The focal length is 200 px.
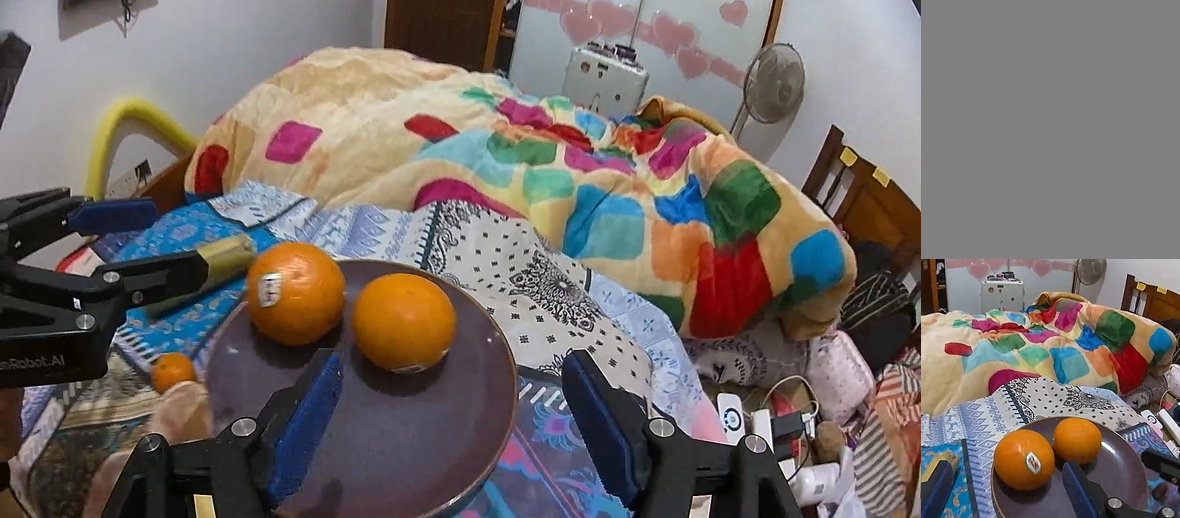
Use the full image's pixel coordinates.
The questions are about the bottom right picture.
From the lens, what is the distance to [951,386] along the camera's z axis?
0.414m

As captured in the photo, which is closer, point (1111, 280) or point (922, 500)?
point (922, 500)

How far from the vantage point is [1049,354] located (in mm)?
560

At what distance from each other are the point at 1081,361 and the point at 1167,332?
1.172ft

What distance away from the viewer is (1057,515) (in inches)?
7.24

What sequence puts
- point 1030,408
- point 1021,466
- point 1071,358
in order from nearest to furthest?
point 1021,466 < point 1030,408 < point 1071,358

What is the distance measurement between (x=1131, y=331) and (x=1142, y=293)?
1051mm

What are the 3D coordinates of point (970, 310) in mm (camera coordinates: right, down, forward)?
(-759, -808, 1758)

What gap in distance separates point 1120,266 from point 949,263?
1573 mm

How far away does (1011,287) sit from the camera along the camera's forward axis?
1.476 m

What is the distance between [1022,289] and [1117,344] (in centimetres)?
116.8

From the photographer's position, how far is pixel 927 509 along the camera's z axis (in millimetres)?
55

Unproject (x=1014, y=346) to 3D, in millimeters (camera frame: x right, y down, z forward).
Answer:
(-109, -135, 607)

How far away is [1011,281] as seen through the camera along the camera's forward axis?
1494 mm

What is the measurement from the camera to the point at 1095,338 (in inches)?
28.23

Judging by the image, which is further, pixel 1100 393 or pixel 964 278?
pixel 964 278

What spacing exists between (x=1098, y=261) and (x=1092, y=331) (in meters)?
1.234

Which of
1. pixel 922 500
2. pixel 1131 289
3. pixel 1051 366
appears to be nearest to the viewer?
pixel 922 500

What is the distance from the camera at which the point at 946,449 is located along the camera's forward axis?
9.21 inches

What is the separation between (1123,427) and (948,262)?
6.455 ft

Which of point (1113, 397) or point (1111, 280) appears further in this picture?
point (1111, 280)

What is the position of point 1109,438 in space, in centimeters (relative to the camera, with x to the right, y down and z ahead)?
(9.0, 7.0, 27.8)

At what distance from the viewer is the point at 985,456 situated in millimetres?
238
